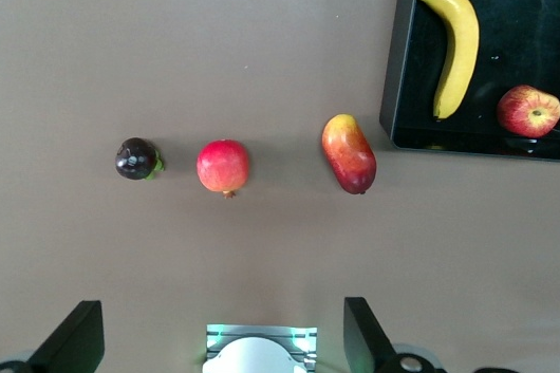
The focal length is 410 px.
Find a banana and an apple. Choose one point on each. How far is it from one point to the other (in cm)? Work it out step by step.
Banana: at (452, 42), depth ≈ 55.2 cm
Apple: at (528, 110), depth ≈ 53.8 cm
Gap in the image plane ≈ 13.3 cm
Depth gap = 55.2 − 53.8 = 1.4 cm
Distance = √(gap in the image plane² + depth gap²) = √(13.3² + 1.4²) = 13.4 cm
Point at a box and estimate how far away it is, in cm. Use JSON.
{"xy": [397, 64], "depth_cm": 53.8}
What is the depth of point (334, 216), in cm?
65.9
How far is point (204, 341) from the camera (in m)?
0.739
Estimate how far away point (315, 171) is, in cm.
64.1
